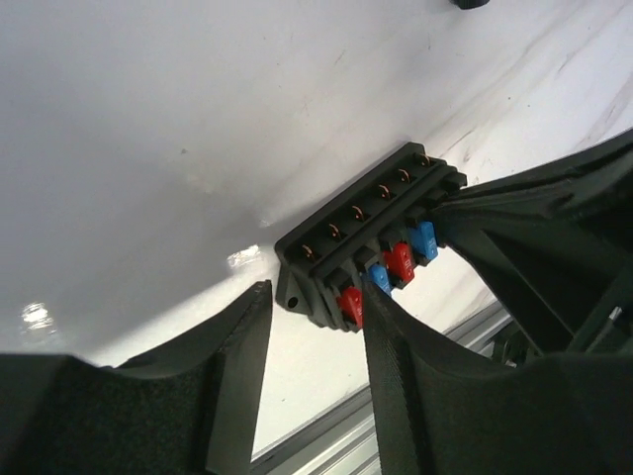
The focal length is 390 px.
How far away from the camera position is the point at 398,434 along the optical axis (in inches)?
2.99

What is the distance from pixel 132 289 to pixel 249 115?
74mm

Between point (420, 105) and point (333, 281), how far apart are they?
10.4cm

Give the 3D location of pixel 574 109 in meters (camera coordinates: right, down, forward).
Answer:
(0.204, -0.103, 0.303)

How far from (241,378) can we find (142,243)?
0.065 meters

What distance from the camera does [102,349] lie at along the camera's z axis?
0.437 feet

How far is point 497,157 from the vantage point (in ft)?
0.834

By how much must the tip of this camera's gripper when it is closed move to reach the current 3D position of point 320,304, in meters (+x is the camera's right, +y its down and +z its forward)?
(0.008, 0.009, 0.008)

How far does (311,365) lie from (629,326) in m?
0.144

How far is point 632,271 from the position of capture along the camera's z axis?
0.297 feet

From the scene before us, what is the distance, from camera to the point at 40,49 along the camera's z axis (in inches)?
3.88

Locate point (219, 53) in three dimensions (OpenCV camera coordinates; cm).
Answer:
(-3.2, -6.1, 12.6)

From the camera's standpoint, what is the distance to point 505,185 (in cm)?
14.3

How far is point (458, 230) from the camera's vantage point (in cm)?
15.6

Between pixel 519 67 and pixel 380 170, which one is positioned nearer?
pixel 380 170

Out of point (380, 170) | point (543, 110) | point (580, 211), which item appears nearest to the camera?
point (580, 211)

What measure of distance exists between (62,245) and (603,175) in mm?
160

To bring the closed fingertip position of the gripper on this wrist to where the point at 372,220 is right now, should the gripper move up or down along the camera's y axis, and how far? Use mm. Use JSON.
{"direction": "up", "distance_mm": 26}

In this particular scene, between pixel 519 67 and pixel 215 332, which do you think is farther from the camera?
pixel 519 67

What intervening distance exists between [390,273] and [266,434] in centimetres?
10.9

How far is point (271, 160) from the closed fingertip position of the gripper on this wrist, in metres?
0.050

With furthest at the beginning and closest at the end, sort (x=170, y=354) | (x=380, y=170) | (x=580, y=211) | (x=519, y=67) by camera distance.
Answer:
1. (x=519, y=67)
2. (x=380, y=170)
3. (x=580, y=211)
4. (x=170, y=354)

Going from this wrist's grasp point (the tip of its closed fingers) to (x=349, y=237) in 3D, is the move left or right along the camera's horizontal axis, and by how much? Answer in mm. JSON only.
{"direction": "right", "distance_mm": 20}

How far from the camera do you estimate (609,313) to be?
0.096 metres

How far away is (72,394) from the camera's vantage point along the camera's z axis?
3.6 cm

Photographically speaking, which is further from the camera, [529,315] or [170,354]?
[529,315]

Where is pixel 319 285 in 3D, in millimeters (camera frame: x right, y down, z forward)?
(1, 18, 149)
